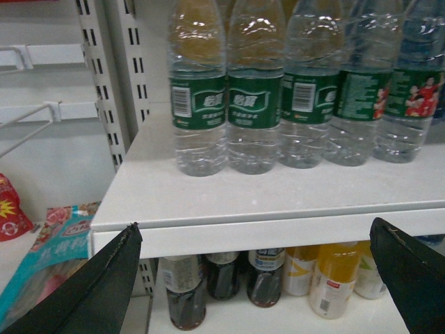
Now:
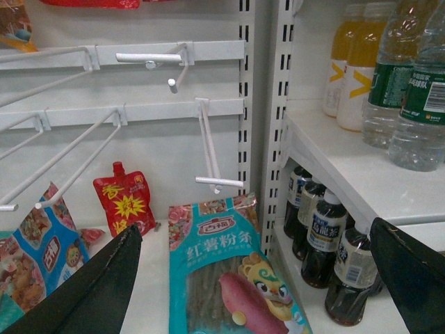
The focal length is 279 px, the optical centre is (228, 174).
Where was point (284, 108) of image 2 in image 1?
[148, 111]
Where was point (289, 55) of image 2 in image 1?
[140, 58]
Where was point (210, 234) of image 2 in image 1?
[69, 236]
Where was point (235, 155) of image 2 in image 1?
[108, 158]
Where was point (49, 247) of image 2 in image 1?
out of view
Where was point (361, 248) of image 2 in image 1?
hidden
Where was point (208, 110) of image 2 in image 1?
[61, 113]
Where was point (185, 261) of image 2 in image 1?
[35, 263]
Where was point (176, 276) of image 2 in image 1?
[18, 278]
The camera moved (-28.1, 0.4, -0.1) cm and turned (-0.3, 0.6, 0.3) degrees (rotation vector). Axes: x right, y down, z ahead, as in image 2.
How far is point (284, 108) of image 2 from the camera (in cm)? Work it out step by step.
Match in image 1: (148, 111)
Lens distortion: small
With the camera's turn undone = (148, 111) rotated by (0.3, -0.6, -0.3) degrees = (144, 110)
Shift in x = 144 - 284 = -140 px
Pixels from centre = 144 - 228 = -84 px
Depth = (focal length · move right - pixels from centre · move ahead) / shift = (279 · (-28.1) - (-84) · (-0.1)) / (-140) = (-7839.9 - 8.4) / (-140) = -7848.3 / (-140) = 56.1 cm
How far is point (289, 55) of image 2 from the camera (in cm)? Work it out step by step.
Match in image 1: (140, 58)
Lens distortion: small
With the camera's turn undone = (140, 58) rotated by (0.3, -0.6, -0.3) degrees = (136, 56)
Shift in x = 136 - 289 = -153 px
Pixels from centre = 136 - 228 = -92 px
Depth = (focal length · move right - pixels from centre · move ahead) / shift = (279 · (-28.1) - (-92) · (-0.1)) / (-153) = (-7839.9 - 9.2) / (-153) = -7849.1 / (-153) = 51.3 cm
